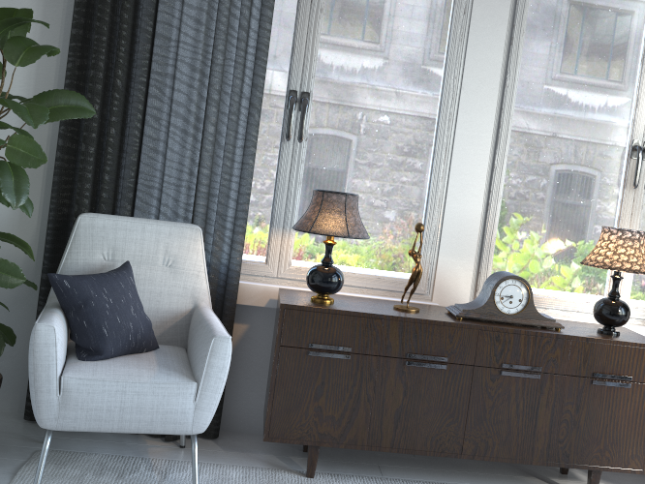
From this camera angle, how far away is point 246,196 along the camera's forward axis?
3.24m

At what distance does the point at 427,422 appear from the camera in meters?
3.00

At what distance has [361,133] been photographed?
3408 millimetres

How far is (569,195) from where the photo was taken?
11.4 ft

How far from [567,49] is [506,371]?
4.46ft

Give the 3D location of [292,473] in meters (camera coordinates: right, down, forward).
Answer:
(-0.10, 0.82, 3.04)

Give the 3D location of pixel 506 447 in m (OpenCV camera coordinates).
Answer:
(0.66, 0.73, 3.02)

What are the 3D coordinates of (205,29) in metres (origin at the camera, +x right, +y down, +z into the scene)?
(-0.42, -0.77, 3.16)

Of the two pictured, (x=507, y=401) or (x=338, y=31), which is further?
(x=338, y=31)

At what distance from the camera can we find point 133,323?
9.25 feet

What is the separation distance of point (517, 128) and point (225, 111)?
46.2 inches

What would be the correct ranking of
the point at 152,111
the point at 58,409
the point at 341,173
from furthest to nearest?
1. the point at 341,173
2. the point at 152,111
3. the point at 58,409

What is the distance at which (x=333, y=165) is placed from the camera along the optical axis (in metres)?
3.41

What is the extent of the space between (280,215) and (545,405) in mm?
1237

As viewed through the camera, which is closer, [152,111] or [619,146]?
[152,111]

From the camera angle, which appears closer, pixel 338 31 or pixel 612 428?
pixel 612 428

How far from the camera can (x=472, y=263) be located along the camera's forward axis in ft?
11.4

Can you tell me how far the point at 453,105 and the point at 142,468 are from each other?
179cm

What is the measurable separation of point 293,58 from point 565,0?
44.3 inches

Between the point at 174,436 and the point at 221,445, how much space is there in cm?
18

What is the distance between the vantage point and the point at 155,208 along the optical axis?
326 centimetres

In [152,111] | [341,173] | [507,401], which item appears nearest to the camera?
[507,401]

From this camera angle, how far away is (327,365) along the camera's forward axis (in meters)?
2.95
